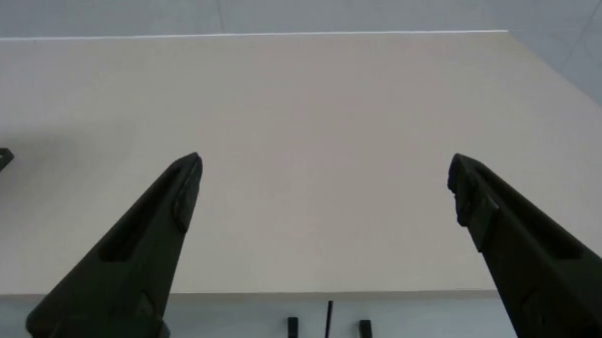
**In this picture, how far from the camera is the spot at [245, 30]?
1: 1198 millimeters
2: 729 millimeters
3: 3233 millimeters
4: 1968 millimeters**
2

**Where along the depth axis is the spot at [321, 144], counting from the camera?
1: 1052 millimeters
2: 434 millimeters
3: 279 millimeters
4: 676 millimeters**
2

**Work out how far the spot at [285, 70] is from the spot at [545, 300].
1: 1340 millimeters
2: 532 millimeters
3: 2126 millimeters
4: 844 millimeters**
2

